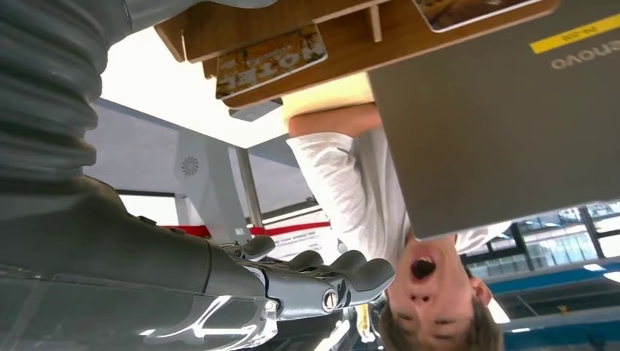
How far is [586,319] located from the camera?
313.1 centimetres

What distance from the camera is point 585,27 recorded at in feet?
0.903

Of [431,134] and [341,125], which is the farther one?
[341,125]

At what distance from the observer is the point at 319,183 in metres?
0.590

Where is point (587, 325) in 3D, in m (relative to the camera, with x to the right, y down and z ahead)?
(2.772, 1.449, 3.113)

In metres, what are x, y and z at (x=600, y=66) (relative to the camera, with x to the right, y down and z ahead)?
(0.241, -0.093, 0.258)

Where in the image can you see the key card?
[270,61]

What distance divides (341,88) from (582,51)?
32.0cm

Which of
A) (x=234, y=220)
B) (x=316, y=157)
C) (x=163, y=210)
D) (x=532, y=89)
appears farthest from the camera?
(x=163, y=210)

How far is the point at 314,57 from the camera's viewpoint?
0.145 m

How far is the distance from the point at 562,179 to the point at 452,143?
8.4 centimetres

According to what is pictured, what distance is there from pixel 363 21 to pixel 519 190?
0.583 feet

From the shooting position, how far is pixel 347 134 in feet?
1.945

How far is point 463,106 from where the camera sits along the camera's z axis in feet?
0.945

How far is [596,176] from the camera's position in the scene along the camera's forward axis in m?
0.230

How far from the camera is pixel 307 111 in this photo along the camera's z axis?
0.579m

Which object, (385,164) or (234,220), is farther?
(234,220)

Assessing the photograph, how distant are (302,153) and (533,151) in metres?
0.383
